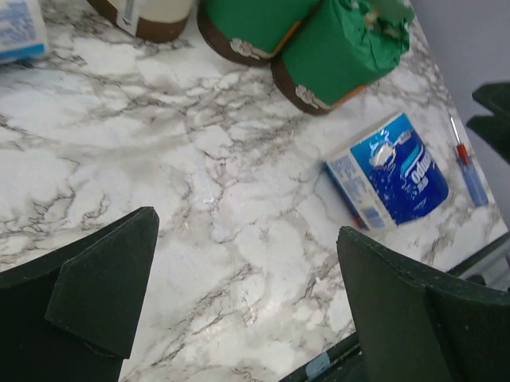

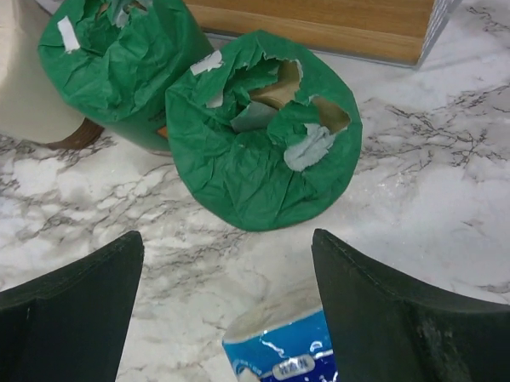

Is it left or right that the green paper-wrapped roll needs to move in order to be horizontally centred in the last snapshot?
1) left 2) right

2

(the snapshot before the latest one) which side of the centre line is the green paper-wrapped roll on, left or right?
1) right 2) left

1

